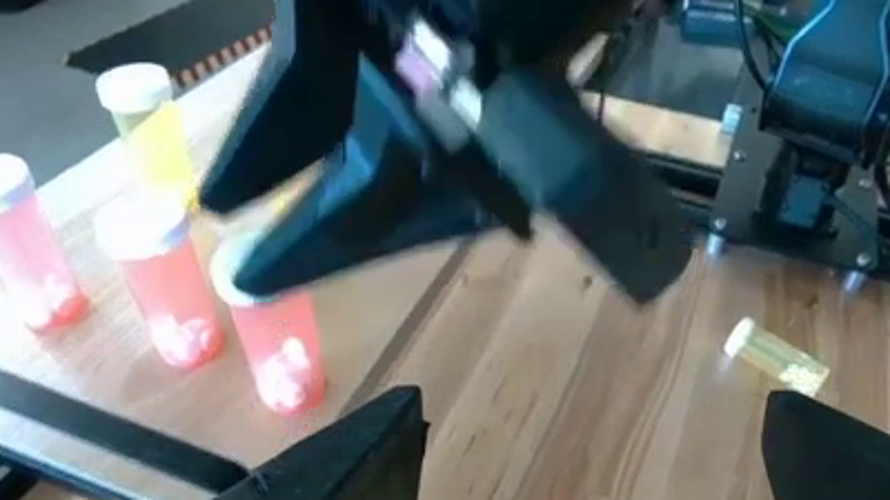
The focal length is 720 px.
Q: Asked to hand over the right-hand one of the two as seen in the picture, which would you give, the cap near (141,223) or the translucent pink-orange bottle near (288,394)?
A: the translucent pink-orange bottle
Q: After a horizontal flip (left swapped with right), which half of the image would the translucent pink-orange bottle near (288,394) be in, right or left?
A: right
